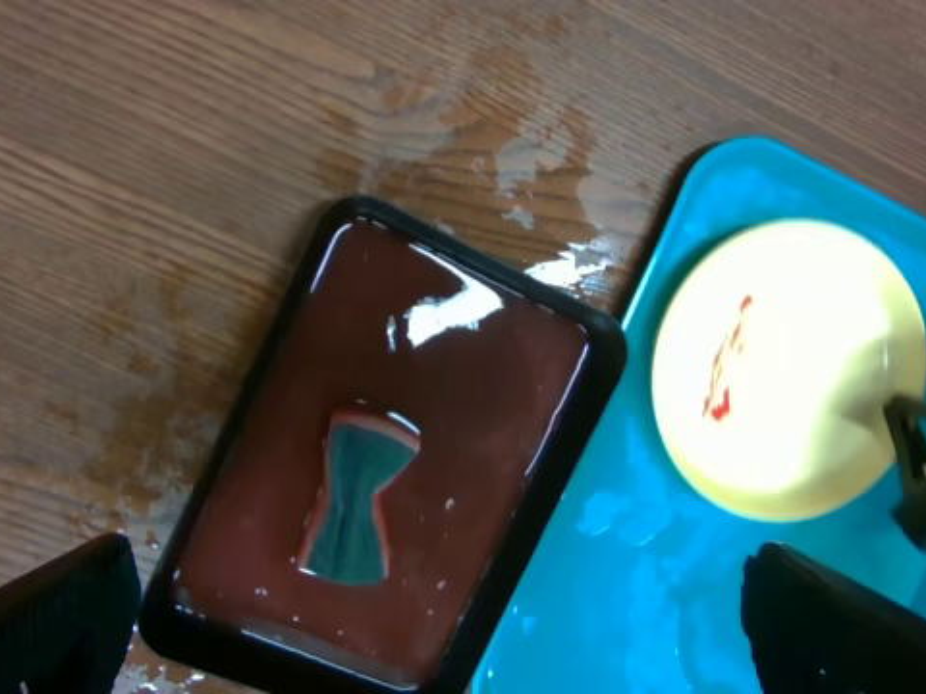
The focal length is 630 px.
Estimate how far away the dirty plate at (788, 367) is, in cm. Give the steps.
Physical span: about 19.7 cm
Edges: (724, 510), (847, 229)
Span in the image = sqrt((847 - 724)^2 + (510 - 229)^2) = 307 px
Depth = focal length * physical span / span in the image = 630 * 19.7 / 307 = 40.4 cm
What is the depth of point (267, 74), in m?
0.346
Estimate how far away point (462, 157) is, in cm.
36.7
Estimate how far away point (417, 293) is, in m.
0.365
